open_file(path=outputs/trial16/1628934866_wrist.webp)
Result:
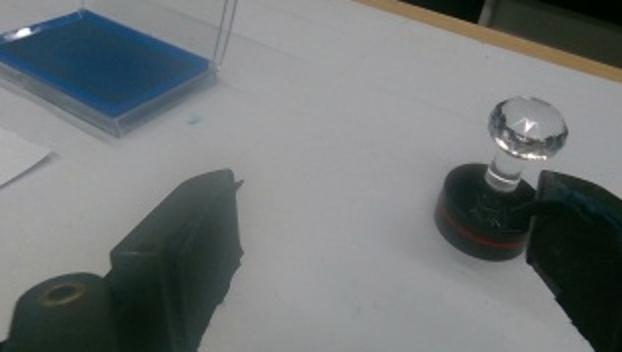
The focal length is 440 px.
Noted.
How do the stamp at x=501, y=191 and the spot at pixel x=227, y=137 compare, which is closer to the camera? The stamp at x=501, y=191.
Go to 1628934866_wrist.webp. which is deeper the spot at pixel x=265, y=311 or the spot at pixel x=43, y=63 The spot at pixel x=43, y=63.
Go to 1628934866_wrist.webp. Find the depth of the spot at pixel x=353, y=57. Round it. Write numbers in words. Thirty-seven centimetres.
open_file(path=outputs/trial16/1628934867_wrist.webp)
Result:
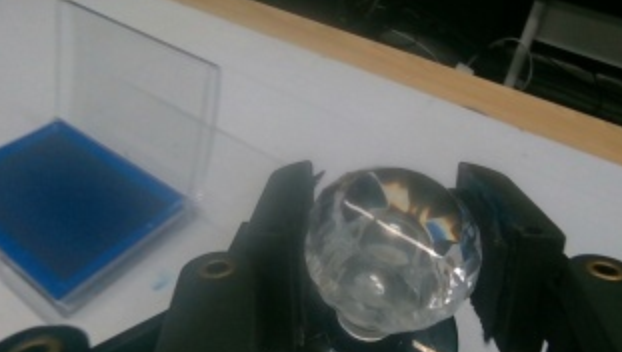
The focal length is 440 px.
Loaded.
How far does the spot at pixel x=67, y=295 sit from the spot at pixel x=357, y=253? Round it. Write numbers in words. Nineteen centimetres.
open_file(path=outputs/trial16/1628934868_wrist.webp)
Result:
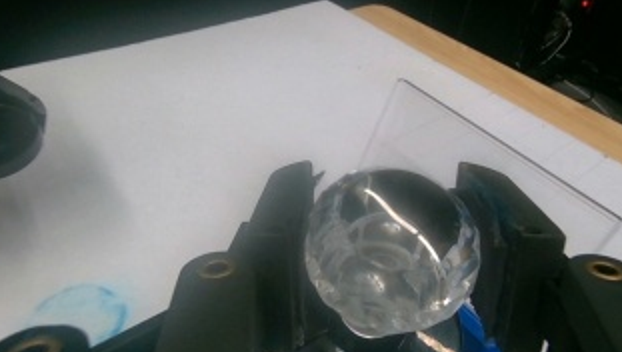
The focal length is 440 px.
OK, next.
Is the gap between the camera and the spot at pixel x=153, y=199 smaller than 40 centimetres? Yes.
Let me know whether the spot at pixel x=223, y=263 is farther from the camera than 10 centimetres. No.
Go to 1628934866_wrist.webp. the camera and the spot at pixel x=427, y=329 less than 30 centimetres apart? Yes.
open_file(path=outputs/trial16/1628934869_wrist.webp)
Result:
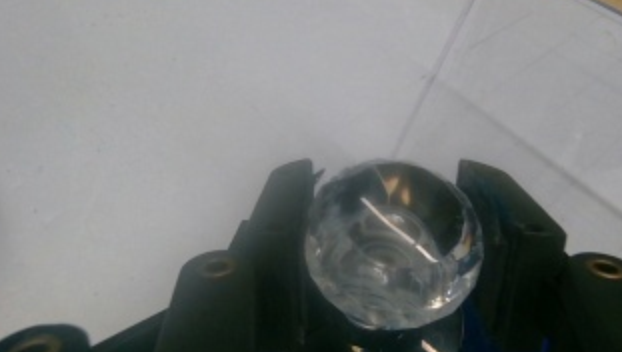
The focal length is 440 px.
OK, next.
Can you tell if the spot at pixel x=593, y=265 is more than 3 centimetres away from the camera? Yes.
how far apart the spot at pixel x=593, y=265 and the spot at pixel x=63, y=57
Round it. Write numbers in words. Twenty-five centimetres.
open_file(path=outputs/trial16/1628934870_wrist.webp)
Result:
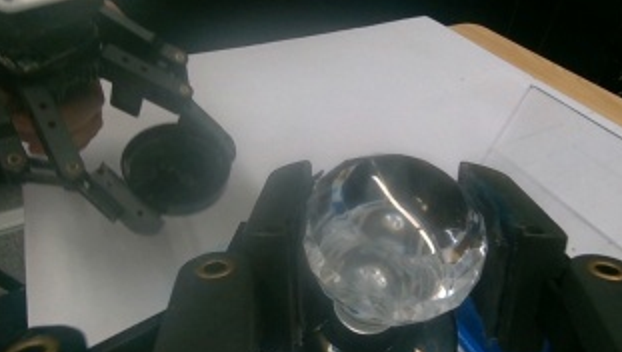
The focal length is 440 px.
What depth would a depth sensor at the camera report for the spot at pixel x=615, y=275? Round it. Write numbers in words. Seven centimetres.
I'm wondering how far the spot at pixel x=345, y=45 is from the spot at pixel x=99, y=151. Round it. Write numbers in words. Thirty centimetres.
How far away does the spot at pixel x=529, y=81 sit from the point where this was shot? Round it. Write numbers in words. Forty-seven centimetres.
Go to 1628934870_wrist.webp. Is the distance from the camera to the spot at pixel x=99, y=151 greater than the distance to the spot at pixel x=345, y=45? No.
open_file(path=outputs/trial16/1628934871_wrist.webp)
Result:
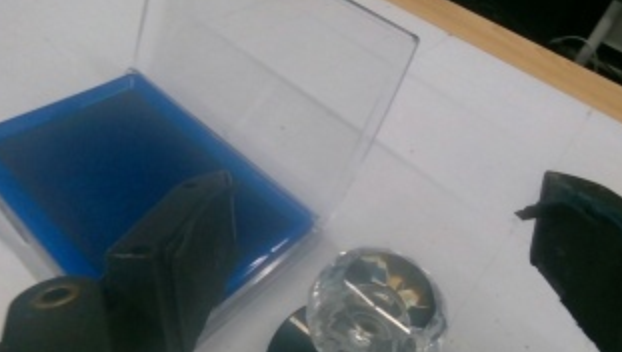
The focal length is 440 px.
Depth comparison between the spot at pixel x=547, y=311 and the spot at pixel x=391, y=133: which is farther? The spot at pixel x=391, y=133.
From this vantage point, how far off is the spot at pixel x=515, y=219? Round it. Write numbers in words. Twenty-two centimetres.
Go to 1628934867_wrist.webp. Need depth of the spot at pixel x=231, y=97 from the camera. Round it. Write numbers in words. Thirty-eight centimetres.
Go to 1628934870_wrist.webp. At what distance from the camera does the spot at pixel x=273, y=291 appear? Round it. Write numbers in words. Eight centimetres.
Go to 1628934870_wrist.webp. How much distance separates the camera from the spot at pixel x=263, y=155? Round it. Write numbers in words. Thirty-five centimetres.
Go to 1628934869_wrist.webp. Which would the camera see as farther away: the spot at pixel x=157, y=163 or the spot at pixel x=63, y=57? The spot at pixel x=63, y=57.
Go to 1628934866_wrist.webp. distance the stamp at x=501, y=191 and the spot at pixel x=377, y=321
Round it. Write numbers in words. Nine centimetres.
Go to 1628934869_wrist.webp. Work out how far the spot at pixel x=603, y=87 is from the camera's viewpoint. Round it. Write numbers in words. Twenty-two centimetres.
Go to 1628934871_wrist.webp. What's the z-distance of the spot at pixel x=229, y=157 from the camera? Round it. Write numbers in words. Twenty centimetres.
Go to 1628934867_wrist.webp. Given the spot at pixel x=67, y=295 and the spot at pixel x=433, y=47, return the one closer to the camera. The spot at pixel x=67, y=295.
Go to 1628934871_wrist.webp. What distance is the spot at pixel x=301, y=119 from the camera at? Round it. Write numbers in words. Twenty centimetres.
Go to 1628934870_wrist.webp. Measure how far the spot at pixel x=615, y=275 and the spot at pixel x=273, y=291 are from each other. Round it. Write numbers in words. Six centimetres.
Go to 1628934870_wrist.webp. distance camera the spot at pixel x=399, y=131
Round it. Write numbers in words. Thirty-eight centimetres.
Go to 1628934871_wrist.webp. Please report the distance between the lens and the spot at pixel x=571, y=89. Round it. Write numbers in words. Thirty-four centimetres.
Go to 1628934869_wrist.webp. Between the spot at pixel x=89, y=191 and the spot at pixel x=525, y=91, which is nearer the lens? The spot at pixel x=89, y=191.
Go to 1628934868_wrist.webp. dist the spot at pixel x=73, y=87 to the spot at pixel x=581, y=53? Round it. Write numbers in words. One hundred ninety-three centimetres.
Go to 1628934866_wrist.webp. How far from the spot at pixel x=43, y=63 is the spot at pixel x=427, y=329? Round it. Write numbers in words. Twenty-nine centimetres.
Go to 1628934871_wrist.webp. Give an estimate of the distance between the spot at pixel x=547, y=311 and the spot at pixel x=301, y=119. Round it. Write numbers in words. Fourteen centimetres.
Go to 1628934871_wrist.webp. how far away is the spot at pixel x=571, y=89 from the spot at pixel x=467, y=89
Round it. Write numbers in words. Twelve centimetres.
